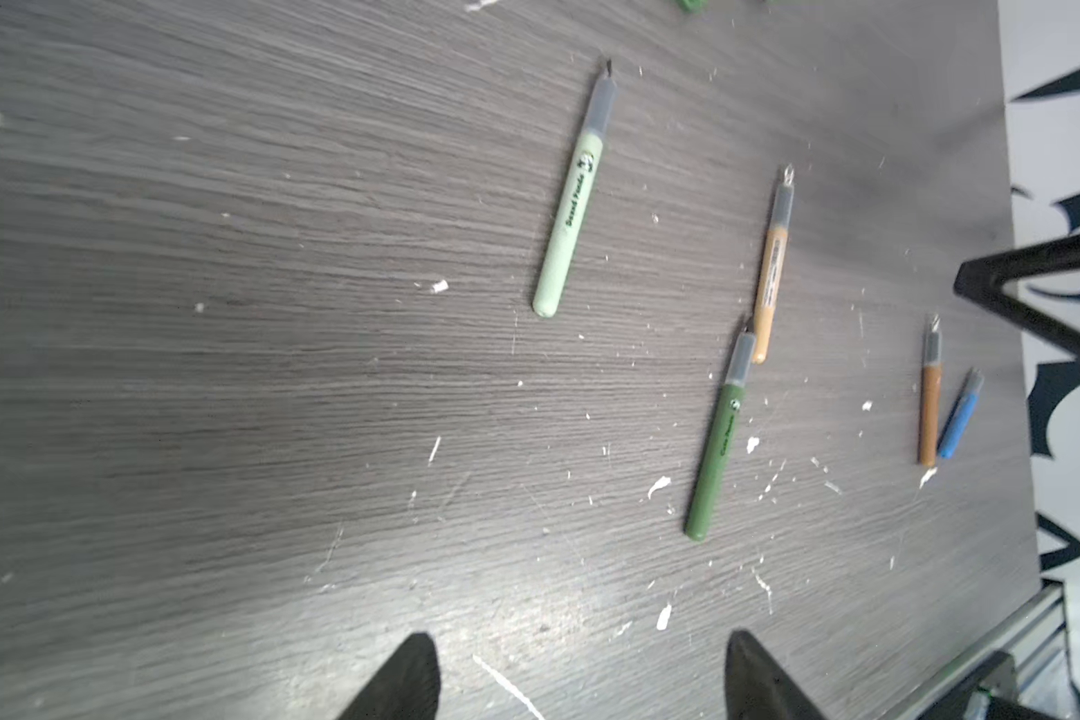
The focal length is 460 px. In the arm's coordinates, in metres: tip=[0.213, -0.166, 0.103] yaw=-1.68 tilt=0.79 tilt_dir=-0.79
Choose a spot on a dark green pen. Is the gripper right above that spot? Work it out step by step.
Dark green pen: pixel (735, 382)
Where the gripper would land: (435, 572)
Gap right in the picture: about 0.157 m
Gap up in the picture: about 0.077 m
Picture right, in the arm's axes = (cos(yaw), sin(yaw)) = (cos(-1.68), sin(-1.68)) = (-0.109, -0.994)
Picture up, in the arm's axes = (-sin(yaw), cos(yaw)) = (0.994, -0.109)
Move = gap right * picture right + gap up * picture up = 0.157 * (-0.109, -0.994) + 0.077 * (0.994, -0.109) = (0.059, -0.164) m
Goal = tip + move = (0.213, -0.166) + (0.059, -0.164) = (0.272, -0.330) m
Distance to move = sqrt(0.059^2 + (-0.164)^2) = 0.174 m
Lined up (within 0.02 m)? 0.174 >= 0.02, so no
